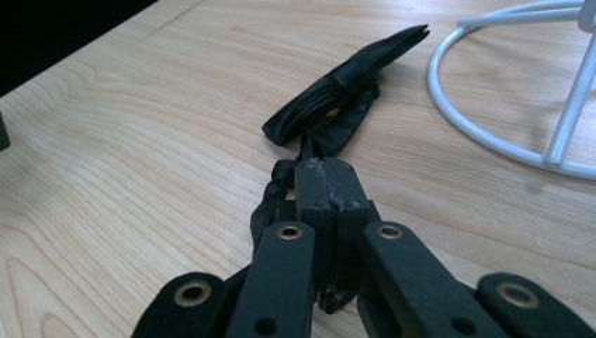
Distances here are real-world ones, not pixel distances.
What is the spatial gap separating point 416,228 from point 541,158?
58mm

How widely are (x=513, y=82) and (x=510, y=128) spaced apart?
3.5 centimetres

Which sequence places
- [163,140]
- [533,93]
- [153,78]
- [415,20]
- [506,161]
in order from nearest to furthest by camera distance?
[506,161], [533,93], [163,140], [415,20], [153,78]

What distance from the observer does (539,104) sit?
144mm

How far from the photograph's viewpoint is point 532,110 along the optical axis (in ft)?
0.469

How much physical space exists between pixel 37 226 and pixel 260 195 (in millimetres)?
129

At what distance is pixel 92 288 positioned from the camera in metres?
0.134

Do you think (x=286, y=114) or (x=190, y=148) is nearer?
(x=286, y=114)

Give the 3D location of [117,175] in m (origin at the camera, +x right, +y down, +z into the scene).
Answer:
(-0.106, 0.004, 0.180)

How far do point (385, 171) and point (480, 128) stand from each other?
0.046 metres

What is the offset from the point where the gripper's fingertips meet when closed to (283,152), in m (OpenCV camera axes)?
(-0.016, -0.015, 0.048)

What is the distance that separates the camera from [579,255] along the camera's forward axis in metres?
0.101

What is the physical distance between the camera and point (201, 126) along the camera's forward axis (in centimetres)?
19.1

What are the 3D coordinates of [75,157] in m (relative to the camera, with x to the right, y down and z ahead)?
(-0.147, -0.008, 0.201)

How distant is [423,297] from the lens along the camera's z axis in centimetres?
5.2

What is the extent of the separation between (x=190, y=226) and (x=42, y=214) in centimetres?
9.8

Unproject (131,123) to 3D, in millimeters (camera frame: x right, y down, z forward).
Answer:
(-116, -32, 212)

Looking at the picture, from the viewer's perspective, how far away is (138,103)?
0.227 m

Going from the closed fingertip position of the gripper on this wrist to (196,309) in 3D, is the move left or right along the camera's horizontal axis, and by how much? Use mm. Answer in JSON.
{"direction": "left", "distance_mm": 26}

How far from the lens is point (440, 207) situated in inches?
4.83

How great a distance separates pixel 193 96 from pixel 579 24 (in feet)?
0.702

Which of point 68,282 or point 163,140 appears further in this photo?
point 163,140

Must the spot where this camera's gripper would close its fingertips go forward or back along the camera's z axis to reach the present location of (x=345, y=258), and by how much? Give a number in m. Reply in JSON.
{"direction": "back", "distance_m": 0.035}

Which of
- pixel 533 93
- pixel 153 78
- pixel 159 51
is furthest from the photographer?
pixel 159 51

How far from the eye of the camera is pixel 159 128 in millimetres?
200

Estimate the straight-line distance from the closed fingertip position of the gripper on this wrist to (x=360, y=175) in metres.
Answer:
0.036
